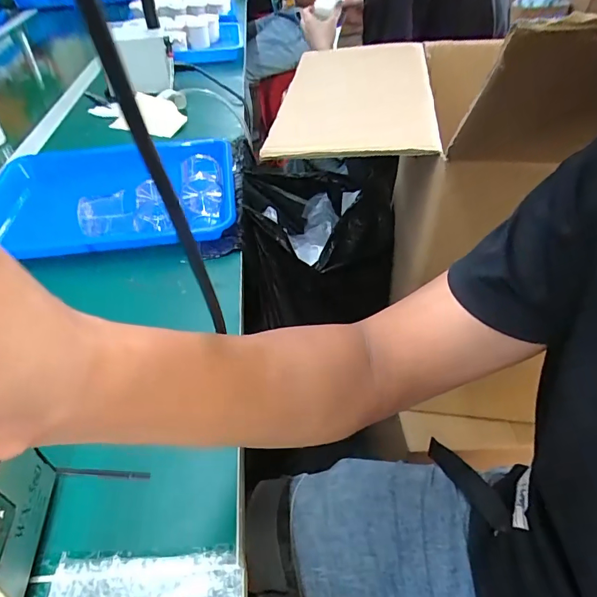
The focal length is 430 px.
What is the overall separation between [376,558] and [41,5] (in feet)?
7.50

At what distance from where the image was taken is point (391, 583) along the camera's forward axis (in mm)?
439

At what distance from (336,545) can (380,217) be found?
48.4 cm

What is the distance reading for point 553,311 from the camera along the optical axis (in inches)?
9.43

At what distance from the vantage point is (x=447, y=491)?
0.47 m

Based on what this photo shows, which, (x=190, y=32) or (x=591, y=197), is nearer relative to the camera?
(x=591, y=197)

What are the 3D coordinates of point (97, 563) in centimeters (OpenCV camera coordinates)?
(-13.2, 17.4, 27.0)

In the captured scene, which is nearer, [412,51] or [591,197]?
[591,197]

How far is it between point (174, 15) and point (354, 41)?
644 mm

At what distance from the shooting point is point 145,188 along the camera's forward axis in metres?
0.53

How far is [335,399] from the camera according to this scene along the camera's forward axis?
0.27 m

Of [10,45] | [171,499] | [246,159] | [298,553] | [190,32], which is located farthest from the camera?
[10,45]

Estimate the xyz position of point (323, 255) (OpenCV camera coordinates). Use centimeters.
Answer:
(3.8, -6.7, 67.4)

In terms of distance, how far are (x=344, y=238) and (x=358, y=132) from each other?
10.86 inches

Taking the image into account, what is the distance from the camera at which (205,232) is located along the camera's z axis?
501mm

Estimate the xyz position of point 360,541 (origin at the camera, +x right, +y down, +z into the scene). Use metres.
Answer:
(0.068, 0.266, 0.467)

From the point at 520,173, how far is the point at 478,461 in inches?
17.97

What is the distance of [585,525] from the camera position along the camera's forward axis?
0.857 ft

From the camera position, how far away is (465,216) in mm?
425

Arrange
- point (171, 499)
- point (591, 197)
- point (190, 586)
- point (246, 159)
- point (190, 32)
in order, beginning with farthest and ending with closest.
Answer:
point (190, 32), point (246, 159), point (171, 499), point (190, 586), point (591, 197)

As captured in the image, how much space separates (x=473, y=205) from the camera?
0.42 m

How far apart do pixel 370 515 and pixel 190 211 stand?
1.386 ft

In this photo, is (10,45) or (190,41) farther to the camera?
(10,45)
